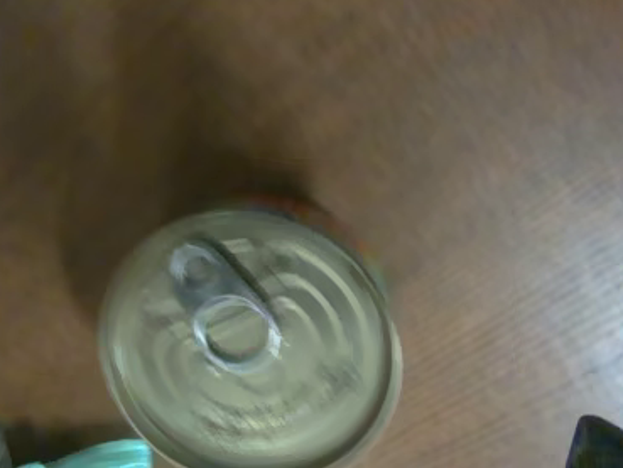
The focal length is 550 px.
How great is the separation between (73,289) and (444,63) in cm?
13.0

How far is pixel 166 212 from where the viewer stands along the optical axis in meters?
0.16

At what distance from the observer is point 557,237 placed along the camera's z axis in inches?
6.16

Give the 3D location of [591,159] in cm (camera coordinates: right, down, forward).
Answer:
(7.6, -2.0, 15.1)

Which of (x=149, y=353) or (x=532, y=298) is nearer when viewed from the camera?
(x=149, y=353)

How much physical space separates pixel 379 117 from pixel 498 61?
1.34 inches

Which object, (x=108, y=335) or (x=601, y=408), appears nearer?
(x=108, y=335)

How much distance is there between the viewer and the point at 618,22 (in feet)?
0.47

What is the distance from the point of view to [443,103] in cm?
15.0

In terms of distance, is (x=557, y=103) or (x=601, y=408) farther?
(x=601, y=408)

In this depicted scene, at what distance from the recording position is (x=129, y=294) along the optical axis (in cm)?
13.2

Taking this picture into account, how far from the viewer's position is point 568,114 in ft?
0.49

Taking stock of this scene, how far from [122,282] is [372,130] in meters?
0.08

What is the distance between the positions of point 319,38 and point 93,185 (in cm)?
7.8

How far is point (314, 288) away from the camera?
13.0 cm

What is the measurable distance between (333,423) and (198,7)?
116 mm

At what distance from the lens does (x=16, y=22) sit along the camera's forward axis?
0.15 metres

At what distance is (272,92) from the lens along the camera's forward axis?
0.15 metres

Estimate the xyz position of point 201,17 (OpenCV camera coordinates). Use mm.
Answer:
(-30, -59, 148)

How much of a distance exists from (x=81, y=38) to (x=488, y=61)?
0.11 meters

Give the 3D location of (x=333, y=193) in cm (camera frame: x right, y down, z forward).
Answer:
(0.6, -1.2, 15.8)
